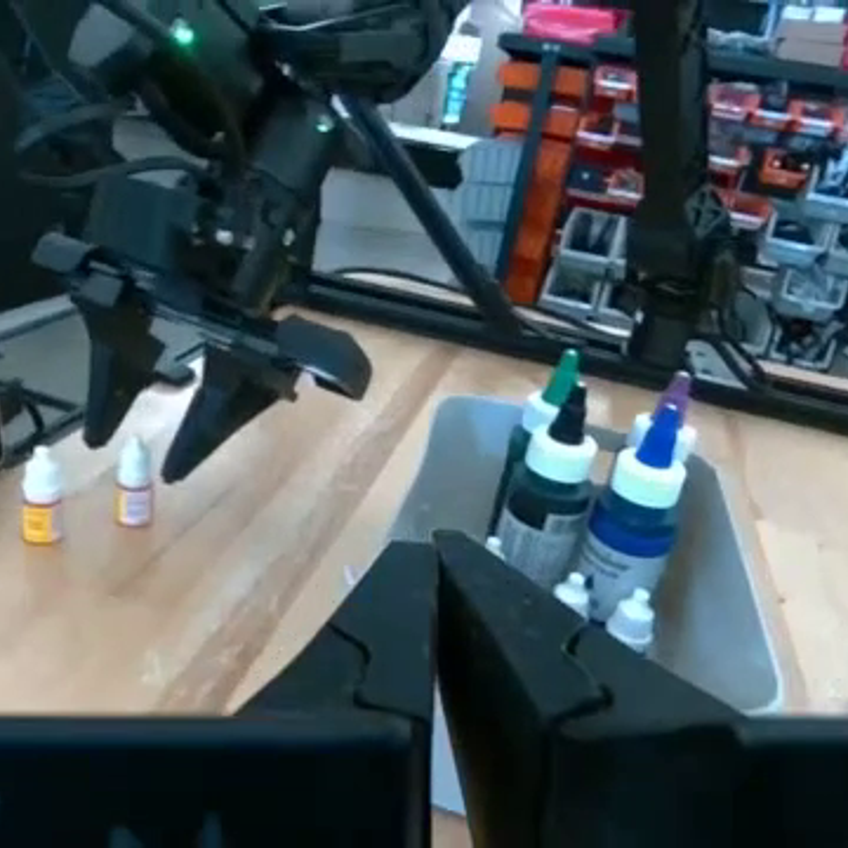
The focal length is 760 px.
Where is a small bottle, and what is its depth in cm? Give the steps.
Position in the image: (41, 469)
Endpoints: (42, 446), (42, 545)
Apparent size = 545 - 446 = 99 px
Actual size ~ 4.8 cm
Distance from the camera = focal length * actual size / apparent size = 760 * 4.8 / 99 = 36.8 cm
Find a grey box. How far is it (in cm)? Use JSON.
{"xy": [712, 648], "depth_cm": 29.2}
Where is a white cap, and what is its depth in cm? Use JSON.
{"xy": [632, 615], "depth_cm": 30.6}
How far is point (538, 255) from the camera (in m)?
2.51
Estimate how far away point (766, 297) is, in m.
2.05
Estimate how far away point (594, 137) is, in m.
2.20
